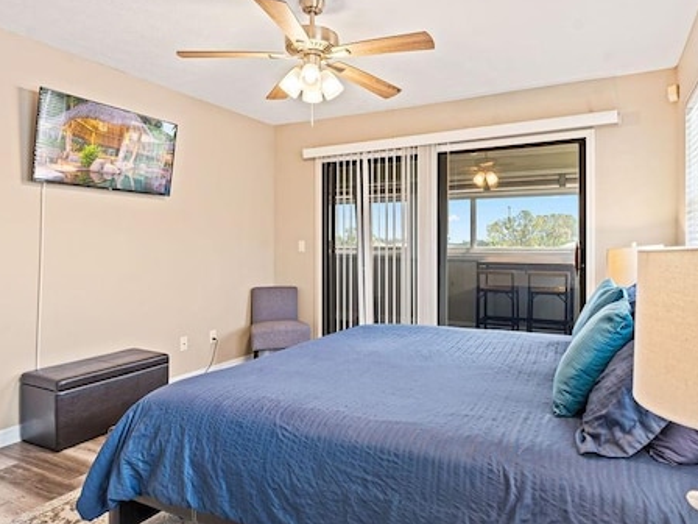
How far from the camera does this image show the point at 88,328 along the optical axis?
143 inches

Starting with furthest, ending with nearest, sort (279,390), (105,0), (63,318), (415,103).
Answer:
(415,103) → (63,318) → (105,0) → (279,390)

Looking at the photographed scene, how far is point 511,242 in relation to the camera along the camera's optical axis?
453 centimetres

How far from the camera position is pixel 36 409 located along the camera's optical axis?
3.11 m

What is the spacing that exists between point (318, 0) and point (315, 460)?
222 cm

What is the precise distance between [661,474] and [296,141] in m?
4.55

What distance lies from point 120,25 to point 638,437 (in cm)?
334

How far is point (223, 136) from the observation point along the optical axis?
15.4 ft

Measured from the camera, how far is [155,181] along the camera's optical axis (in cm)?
398

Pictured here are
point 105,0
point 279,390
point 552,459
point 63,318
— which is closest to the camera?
point 552,459

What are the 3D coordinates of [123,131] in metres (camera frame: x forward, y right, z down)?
(3.68, -1.62, -0.94)

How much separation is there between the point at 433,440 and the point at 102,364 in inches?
107

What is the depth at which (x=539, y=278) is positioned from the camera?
4.58 meters

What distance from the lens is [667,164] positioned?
3.43 m

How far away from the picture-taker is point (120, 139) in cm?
367

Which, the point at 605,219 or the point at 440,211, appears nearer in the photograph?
the point at 605,219

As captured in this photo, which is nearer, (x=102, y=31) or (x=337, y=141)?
(x=102, y=31)

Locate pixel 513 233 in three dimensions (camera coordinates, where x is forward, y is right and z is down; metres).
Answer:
(4.50, 1.55, -0.27)

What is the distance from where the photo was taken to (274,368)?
223 centimetres

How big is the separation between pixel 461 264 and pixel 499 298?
2.01ft

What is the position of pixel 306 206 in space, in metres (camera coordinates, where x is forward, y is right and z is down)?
(5.11, -0.43, -0.57)

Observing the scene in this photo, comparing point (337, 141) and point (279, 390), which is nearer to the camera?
point (279, 390)

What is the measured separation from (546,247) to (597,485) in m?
3.46
